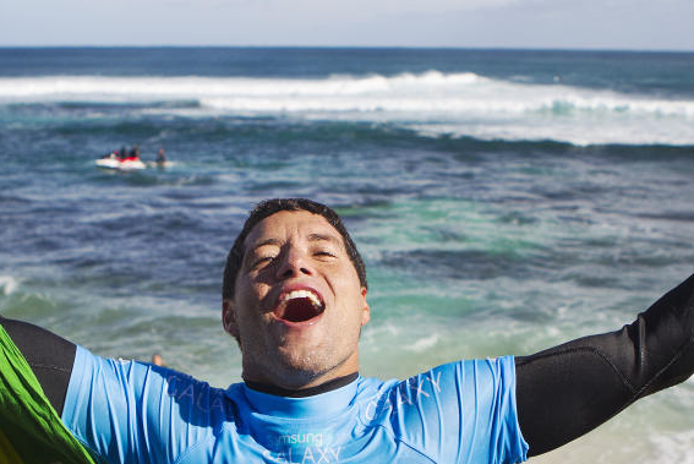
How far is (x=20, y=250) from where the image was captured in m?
20.0

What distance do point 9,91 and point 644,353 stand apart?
65000mm

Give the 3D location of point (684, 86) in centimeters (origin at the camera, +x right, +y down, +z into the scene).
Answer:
(2486, -1066, 7306)

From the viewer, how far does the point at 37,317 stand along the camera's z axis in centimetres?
1574

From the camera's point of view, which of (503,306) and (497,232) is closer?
(503,306)

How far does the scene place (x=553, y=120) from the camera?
48.3m

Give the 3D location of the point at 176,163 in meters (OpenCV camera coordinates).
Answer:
(-5.99, -2.41, 33.37)

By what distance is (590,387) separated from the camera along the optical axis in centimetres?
189

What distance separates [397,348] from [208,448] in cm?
1235

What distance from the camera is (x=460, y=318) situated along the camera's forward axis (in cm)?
1560

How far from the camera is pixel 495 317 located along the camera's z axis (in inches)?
614

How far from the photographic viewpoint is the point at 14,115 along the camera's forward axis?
156ft

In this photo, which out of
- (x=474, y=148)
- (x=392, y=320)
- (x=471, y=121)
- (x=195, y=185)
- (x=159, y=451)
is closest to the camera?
(x=159, y=451)

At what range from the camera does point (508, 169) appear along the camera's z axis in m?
32.7

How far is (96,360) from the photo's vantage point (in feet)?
6.35

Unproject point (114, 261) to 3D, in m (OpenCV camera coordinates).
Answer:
(-4.76, 0.60, 19.22)

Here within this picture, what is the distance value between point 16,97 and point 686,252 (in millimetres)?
47615

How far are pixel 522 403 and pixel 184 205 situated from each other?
24401 mm

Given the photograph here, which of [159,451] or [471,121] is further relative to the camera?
[471,121]

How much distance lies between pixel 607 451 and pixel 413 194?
17.3m

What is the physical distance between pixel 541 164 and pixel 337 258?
32574mm

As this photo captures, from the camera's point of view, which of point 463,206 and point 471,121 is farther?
point 471,121

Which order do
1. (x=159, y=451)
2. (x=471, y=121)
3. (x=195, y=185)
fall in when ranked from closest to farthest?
1. (x=159, y=451)
2. (x=195, y=185)
3. (x=471, y=121)
